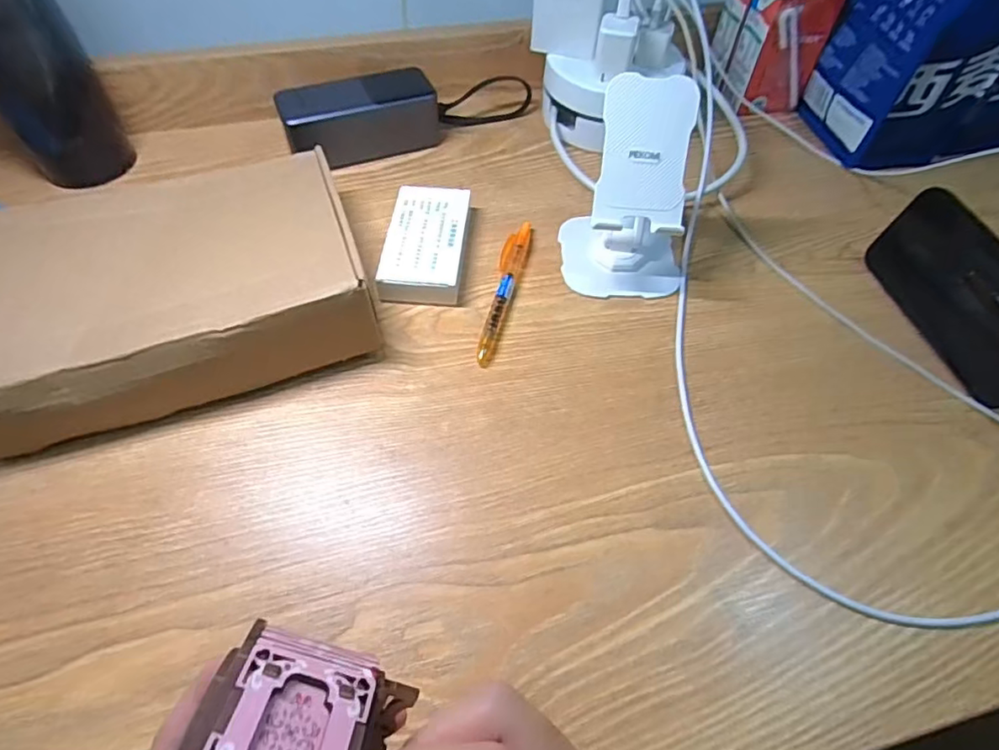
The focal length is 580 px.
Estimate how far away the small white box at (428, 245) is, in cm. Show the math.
Opposite edges: (422, 186), (422, 304)
True size across the line of sight ≈ 8.9 cm
Size in pixels = 304 - 186 = 118 px
Depth = focal length × true size / size in pixels = 580 × 8.9 / 118 = 43.7 cm
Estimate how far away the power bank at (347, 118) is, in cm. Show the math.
Opposite edges: (284, 131), (438, 104)
True size across the line of sight ≈ 13.5 cm
Size in pixels = √((438 - 284)² + (131 - 104)²) = 156 px
Depth = focal length × true size / size in pixels = 580 × 13.5 / 156 = 50.2 cm
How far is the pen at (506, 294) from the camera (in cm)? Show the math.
Opposite edges: (522, 223), (486, 367)
True size across the line of sight ≈ 10.7 cm
Size in pixels = √((522 - 486)² + (367 - 223)²) = 148 px
Depth = focal length × true size / size in pixels = 580 × 10.7 / 148 = 41.9 cm
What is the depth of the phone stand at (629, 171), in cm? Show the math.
Opposite edges: (634, 72), (610, 298)
True size across the line of sight ≈ 15.5 cm
Size in pixels = √((634 - 610)² + (298 - 72)²) = 227 px
Depth = focal length × true size / size in pixels = 580 × 15.5 / 227 = 39.6 cm
